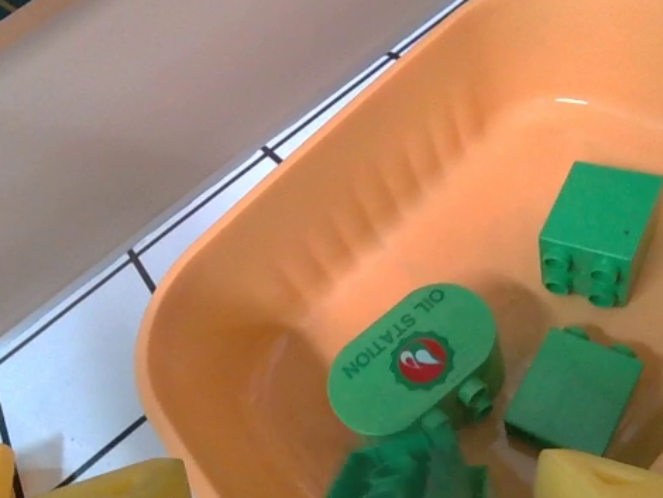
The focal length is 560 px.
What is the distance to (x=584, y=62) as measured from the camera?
24.5 cm

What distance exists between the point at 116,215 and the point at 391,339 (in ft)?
0.841

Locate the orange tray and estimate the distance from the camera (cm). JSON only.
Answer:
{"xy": [319, 237], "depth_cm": 24.0}

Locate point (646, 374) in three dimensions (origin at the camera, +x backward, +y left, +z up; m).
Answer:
(-0.185, -0.108, -0.043)

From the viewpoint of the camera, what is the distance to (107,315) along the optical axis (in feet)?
0.995

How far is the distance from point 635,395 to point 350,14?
12.97 inches

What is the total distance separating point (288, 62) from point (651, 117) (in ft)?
0.812

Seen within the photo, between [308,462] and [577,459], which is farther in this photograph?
[308,462]

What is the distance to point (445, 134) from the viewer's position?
25.9 centimetres

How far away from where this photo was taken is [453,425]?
18.5 centimetres

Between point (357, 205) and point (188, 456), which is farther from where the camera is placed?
point (357, 205)

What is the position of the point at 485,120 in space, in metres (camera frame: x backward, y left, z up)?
(-0.268, -0.074, 0.061)

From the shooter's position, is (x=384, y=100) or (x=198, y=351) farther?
(x=384, y=100)

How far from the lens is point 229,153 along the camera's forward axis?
1.328 ft

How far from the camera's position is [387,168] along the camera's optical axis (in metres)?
0.247

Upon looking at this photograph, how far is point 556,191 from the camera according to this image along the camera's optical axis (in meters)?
0.244

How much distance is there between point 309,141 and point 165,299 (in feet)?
0.269

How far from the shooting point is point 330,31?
1.344ft
